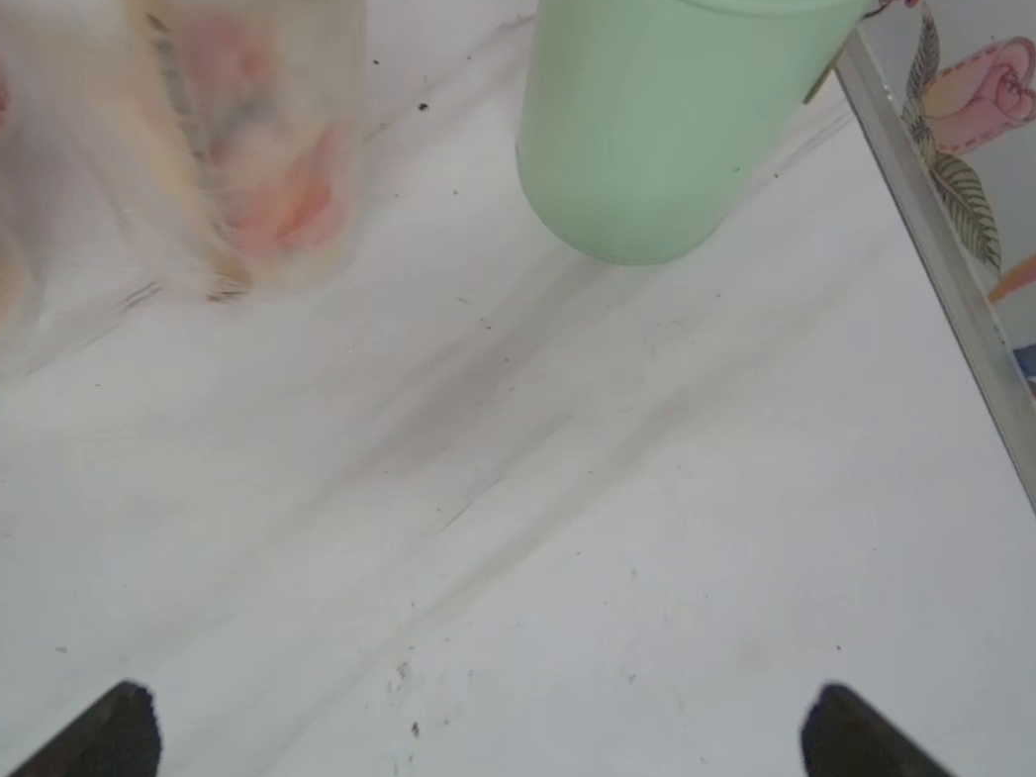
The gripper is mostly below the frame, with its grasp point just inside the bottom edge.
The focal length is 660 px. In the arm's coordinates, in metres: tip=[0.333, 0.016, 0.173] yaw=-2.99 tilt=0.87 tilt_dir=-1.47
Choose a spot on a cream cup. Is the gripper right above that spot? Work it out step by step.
Cream cup: at (258, 122)
Going straight down, the gripper lands at: (457, 686)
Gap right in the image ≈ -0.059 m
Gap up in the image ≈ 0.133 m
Image right, in the arm's axes = (cos(yaw), sin(yaw)) = (cos(-2.99), sin(-2.99)) = (-0.989, -0.151)
Image up, in the arm's axes = (-sin(yaw), cos(yaw)) = (0.151, -0.989)
Move = gap right · image right + gap up · image up = -0.059 · (-0.989, -0.151) + 0.133 · (0.151, -0.989) = (0.078, -0.123) m
Target = tip + move = (0.333, 0.016) + (0.078, -0.123) = (0.411, -0.107) m
Distance to move = √(0.078² + (-0.123)²) = 0.146 m
Lined up (within 0.02 m)? 0.146 ≥ 0.02, so no
